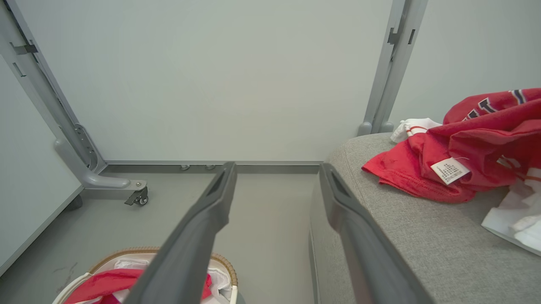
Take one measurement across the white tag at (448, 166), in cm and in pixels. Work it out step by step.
Physical span: about 2.4 cm
Edges: (444, 159), (456, 179)
Span in pixels = sqrt((456 - 444)^2 + (179 - 159)^2) = 23 px
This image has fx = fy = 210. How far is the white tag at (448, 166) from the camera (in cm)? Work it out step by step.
Distance from the camera = focal length * physical span / span in pixels = 210 * 2.4 / 23 = 21.9 cm
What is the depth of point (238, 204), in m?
0.688
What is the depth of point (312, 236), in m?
0.446
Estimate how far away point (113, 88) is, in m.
0.615
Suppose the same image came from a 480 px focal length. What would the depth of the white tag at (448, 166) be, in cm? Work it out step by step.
Distance from the camera = focal length * physical span / span in pixels = 480 * 2.4 / 23 = 50.1 cm
